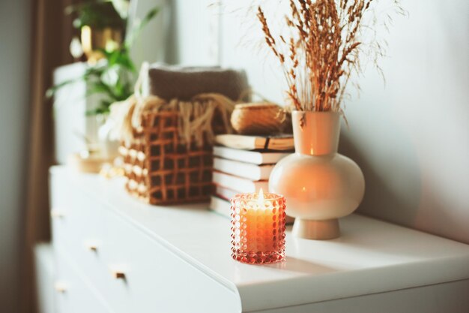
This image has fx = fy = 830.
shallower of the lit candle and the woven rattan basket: The lit candle
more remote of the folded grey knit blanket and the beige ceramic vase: The folded grey knit blanket
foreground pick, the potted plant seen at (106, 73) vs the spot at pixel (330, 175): The spot at pixel (330, 175)
